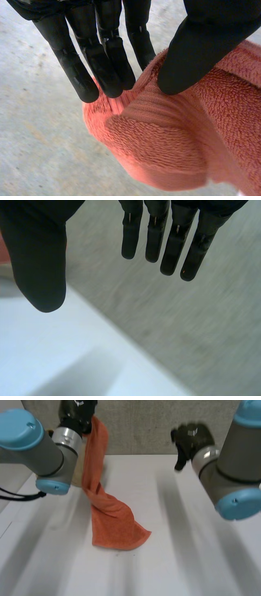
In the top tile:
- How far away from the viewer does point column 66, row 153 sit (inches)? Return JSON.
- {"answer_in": 19.9}
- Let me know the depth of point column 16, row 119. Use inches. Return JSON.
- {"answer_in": 21.1}
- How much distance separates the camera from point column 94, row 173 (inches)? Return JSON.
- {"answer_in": 19.3}
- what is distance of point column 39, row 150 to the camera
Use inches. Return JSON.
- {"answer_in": 20.0}
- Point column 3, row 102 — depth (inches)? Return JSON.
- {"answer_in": 21.7}
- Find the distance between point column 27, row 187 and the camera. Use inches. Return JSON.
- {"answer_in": 19.0}
